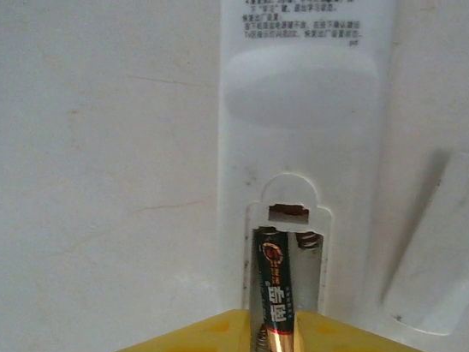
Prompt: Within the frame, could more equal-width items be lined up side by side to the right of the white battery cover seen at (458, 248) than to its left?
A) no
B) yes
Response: A) no

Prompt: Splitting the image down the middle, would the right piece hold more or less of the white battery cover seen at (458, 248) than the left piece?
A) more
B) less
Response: A) more

